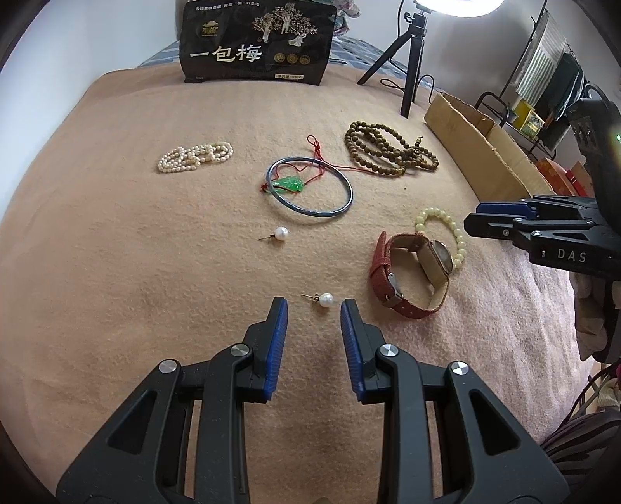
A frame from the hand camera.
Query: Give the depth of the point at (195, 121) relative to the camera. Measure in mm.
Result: approx. 218 mm
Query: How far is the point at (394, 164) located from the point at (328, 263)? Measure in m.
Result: approx. 0.149 m
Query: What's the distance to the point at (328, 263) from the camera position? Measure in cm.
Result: approx. 15.4 cm
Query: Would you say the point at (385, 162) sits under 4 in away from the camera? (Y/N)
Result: N
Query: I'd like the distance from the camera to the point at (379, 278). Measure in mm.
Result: approx. 141 mm
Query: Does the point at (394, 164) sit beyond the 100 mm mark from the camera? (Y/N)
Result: Y
